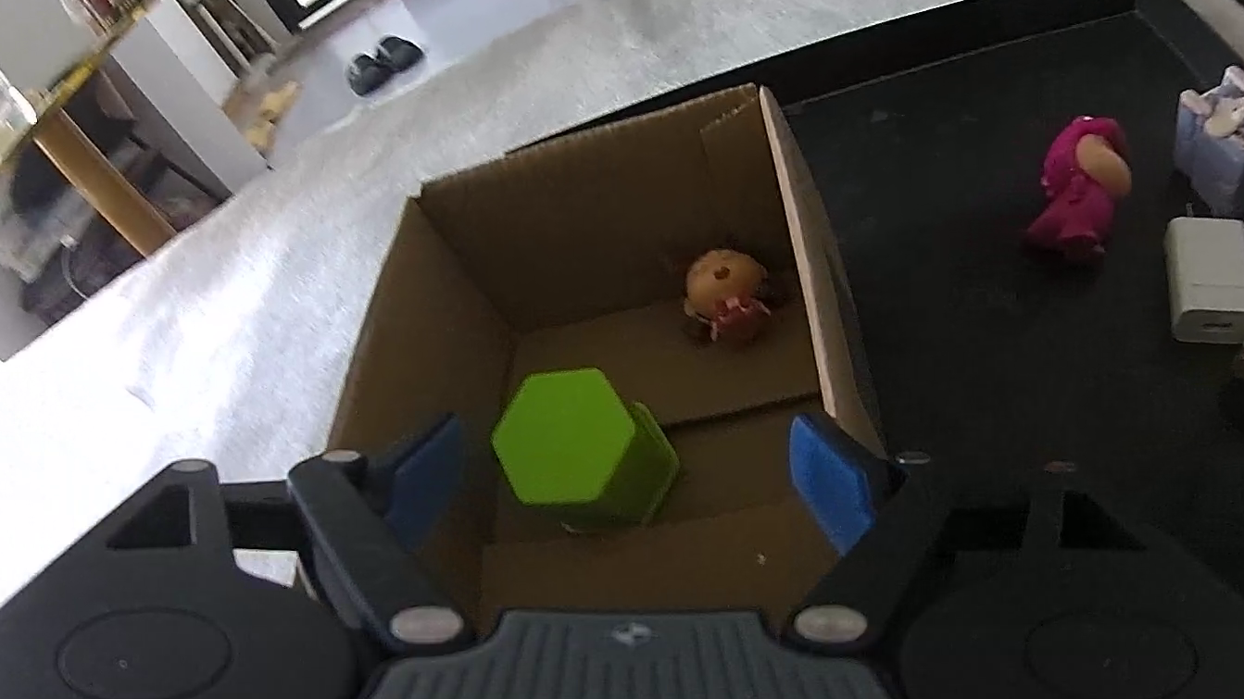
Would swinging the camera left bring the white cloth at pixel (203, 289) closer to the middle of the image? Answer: yes
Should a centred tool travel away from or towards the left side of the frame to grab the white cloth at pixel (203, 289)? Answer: towards
